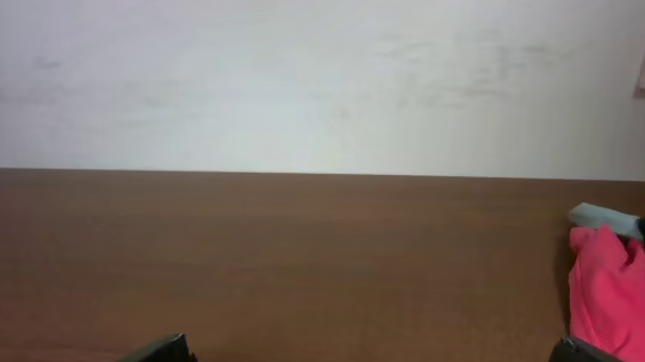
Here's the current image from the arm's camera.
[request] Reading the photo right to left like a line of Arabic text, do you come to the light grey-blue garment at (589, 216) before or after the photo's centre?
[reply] before
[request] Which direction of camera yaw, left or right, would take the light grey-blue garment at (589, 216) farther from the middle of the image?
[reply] left
